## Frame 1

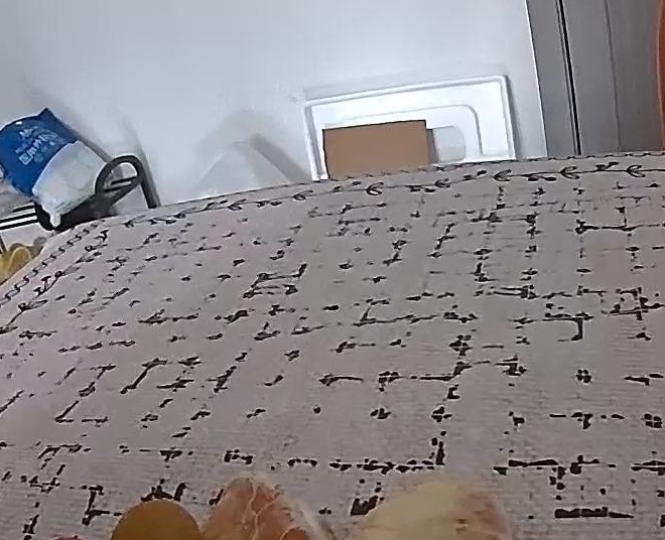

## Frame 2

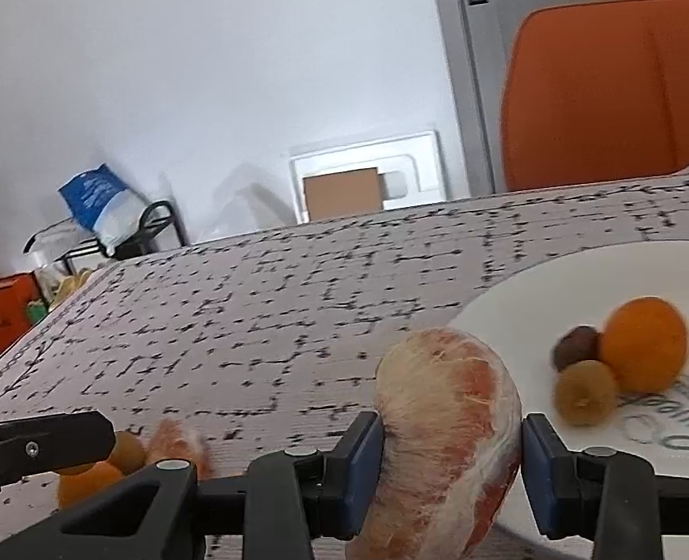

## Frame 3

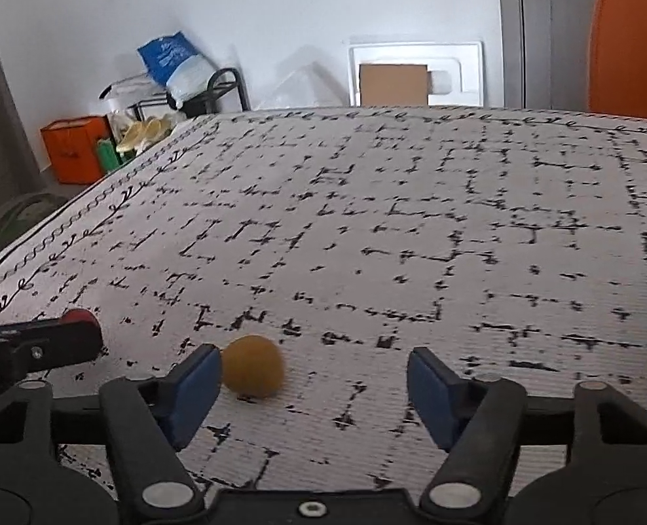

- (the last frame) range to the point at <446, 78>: 5.0ft
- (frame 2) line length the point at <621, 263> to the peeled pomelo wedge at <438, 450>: 0.7ft
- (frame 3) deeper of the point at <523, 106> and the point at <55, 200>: the point at <55, 200>
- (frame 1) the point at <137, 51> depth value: 5.9ft
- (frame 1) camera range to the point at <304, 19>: 5.4ft
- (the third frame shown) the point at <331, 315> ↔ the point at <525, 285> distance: 0.3ft
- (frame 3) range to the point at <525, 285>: 0.7ft
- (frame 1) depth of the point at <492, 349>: 0.9ft
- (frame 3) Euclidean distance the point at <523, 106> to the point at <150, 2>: 5.0ft
